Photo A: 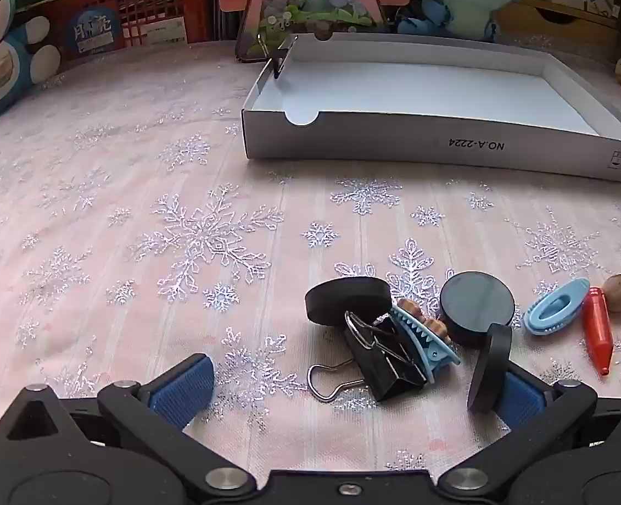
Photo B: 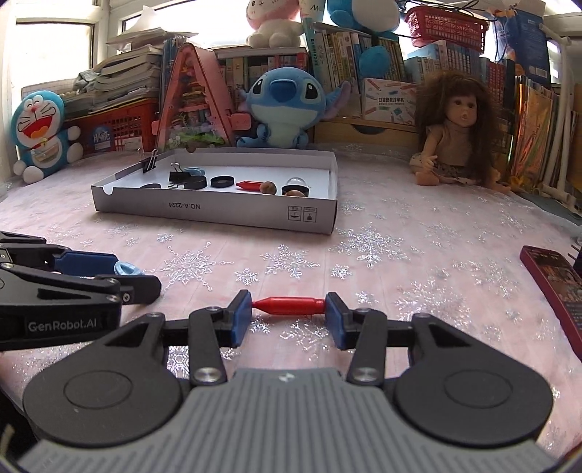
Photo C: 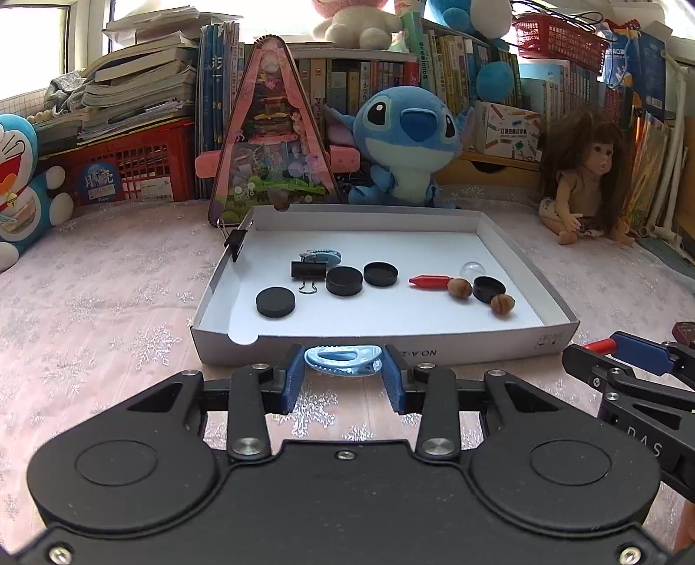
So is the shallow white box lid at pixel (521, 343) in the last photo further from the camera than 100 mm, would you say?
Yep.
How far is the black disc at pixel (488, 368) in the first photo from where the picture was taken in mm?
112 mm.
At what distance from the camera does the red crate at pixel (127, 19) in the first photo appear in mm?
482 mm.
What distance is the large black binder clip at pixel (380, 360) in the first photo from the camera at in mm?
140 mm.
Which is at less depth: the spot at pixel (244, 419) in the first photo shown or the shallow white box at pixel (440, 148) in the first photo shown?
The spot at pixel (244, 419) in the first photo shown.
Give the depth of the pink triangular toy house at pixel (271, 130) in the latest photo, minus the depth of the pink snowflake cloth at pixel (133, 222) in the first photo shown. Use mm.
152 mm.
